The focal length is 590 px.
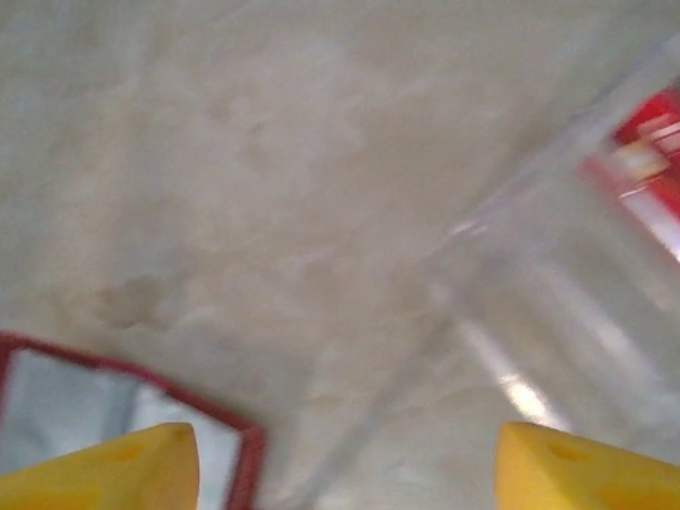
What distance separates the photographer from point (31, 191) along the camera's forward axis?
1.074 ft

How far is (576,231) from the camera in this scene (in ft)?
0.74

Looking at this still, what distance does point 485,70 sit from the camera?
236 millimetres

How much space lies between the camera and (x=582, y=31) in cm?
22.2

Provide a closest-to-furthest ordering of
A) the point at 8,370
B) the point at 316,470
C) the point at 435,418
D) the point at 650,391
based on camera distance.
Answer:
the point at 650,391
the point at 435,418
the point at 316,470
the point at 8,370

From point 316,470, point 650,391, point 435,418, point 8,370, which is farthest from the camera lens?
point 8,370

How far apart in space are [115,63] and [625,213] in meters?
0.26

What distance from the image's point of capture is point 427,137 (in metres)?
0.25

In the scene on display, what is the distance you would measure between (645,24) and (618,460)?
0.639 ft

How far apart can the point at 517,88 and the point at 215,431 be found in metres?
0.21

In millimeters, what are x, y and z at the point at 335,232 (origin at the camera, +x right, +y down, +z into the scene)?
(-2, -10, 263)

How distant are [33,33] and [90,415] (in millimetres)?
213

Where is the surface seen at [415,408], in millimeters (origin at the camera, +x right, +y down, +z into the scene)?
(32, 65, 253)

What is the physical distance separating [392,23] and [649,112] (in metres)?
0.13

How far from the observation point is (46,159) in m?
0.32

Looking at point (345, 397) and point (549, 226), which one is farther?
point (345, 397)

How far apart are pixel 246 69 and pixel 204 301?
0.374ft

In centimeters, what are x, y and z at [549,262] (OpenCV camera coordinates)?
(8.3, 0.3, 23.0)

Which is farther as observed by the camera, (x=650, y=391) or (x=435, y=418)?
(x=435, y=418)

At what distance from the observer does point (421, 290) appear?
9.82 inches

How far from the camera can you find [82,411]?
0.30 meters

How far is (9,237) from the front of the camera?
1.100 feet

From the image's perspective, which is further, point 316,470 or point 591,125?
point 316,470
